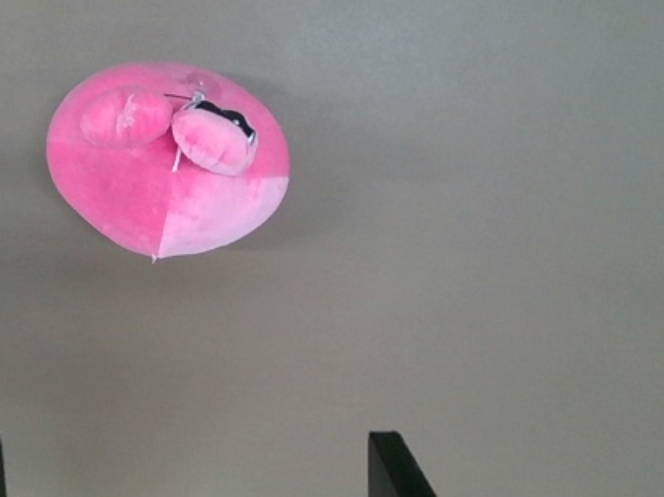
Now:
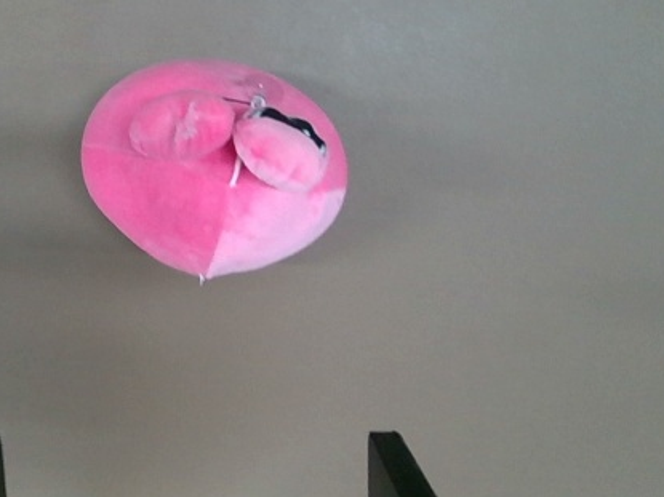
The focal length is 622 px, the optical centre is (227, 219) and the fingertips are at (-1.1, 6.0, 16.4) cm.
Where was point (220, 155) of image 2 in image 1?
[163, 144]
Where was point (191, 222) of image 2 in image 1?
[140, 206]
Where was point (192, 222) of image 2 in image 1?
[141, 205]
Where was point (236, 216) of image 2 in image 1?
[179, 198]
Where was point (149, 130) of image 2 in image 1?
[95, 121]
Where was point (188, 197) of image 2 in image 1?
[135, 182]
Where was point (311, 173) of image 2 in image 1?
[239, 157]
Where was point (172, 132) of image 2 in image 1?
[114, 122]
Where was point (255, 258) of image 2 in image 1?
[201, 238]
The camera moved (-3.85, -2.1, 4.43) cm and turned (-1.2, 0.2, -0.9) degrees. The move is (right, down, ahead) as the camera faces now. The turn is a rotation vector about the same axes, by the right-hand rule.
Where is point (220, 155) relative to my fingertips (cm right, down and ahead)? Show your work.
Match in image 1: (163, 144)
Lens distortion: small
Corrected for the turn = (163, 144) rotated by (1.2, -0.2, 0.9) degrees = (162, 130)
Shift in x = 162 - 220 = -58 px
Pixels from centre = 162 - 227 = -65 px
Depth = (focal length × move right - pixels from centre × move ahead) / shift = (622 × (-3.85) - (-65) × 4.43) / (-58) = (-2394.7 - (-287.95)) / (-58) = -2106.75 / (-58) = 36.3 cm
Right of the camera = (x - centre x) × depth / focal length = (220 - 227) × 36.3 / 622 = -0.4 cm
Down from the camera = (y - centre y) × depth / focal length = (155 - 219) × 36.3 / 622 = -3.7 cm
Offset = (right, down, depth) - fingertips = (-0.4, -3.7, 36.3) - (-1.1, 6.0, 16.4) = (0.7, -9.7, 19.9) cm
If I closed now, would that point be between the fingertips? no
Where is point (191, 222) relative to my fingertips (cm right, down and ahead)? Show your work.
Match in image 1: (140, 206)
Lens distortion: small
Corrected for the turn = (140, 206) rotated by (1.2, -0.2, 0.9) degrees = (138, 192)
Shift in x = 138 - 191 = -53 px
Pixels from centre = 138 - 227 = -89 px
Depth = (focal length × move right - pixels from centre × move ahead) / shift = (622 × (-3.85) - (-89) × 4.43) / (-53) = (-2394.7 - (-394.27)) / (-53) = -2000.43 / (-53) = 37.7 cm
Right of the camera = (x - centre x) × depth / focal length = (191 - 227) × 37.7 / 622 = -2.2 cm
Down from the camera = (y - centre y) × depth / focal length = (222 - 219) × 37.7 / 622 = 0.2 cm
Offset = (right, down, depth) - fingertips = (-2.2, 0.2, 37.7) - (-1.1, 6.0, 16.4) = (-1.1, -5.8, 21.3) cm
If I closed now, would that point be between the fingertips? no
